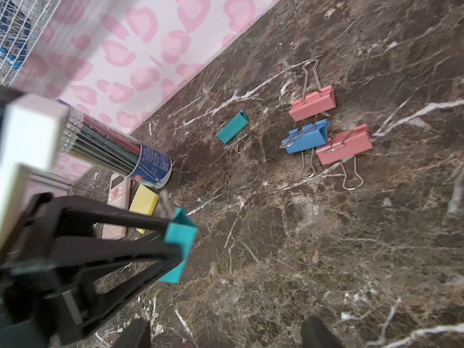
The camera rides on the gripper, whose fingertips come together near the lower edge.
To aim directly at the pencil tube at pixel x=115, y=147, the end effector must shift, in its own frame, down.
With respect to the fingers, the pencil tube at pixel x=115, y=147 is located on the left.
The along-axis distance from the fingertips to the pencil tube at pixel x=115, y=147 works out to 33.6 cm.
